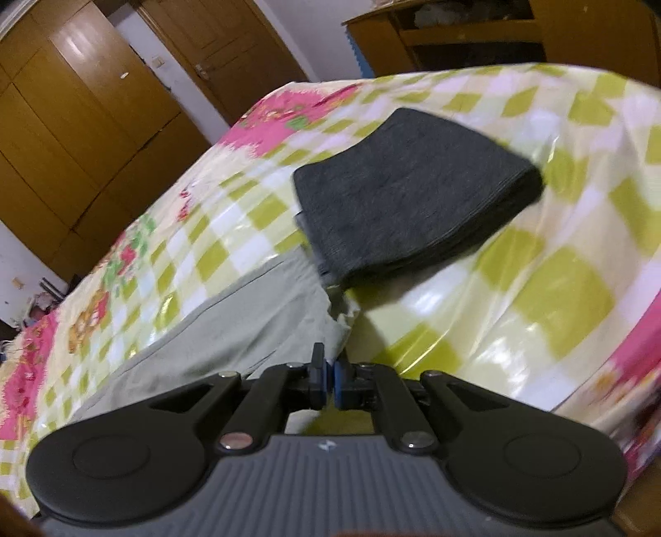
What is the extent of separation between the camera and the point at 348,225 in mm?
293

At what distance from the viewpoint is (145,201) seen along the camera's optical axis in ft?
6.567

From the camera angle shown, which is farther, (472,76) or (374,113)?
(374,113)

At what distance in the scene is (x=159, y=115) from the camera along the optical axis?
1765mm

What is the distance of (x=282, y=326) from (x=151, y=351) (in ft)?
0.802

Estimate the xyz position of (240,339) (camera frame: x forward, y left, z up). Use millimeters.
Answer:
(333, 97, -70)

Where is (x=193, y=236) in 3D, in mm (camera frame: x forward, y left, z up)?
(537, 249, 77)

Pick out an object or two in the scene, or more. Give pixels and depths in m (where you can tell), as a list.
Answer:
- checked green-and-white bedspread (537, 289)
- sage-green pants (231, 326): 0.354 m

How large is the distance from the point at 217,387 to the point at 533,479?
0.081 metres

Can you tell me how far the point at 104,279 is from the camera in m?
0.822

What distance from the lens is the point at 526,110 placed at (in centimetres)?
27.5

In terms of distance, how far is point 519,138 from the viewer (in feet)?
0.855

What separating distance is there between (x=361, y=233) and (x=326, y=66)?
273.7 cm

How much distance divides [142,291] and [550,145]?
0.715 meters

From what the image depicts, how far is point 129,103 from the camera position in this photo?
62.80 inches

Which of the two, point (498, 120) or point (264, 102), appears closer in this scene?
point (498, 120)

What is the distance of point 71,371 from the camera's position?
1.898ft

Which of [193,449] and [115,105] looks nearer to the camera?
[193,449]
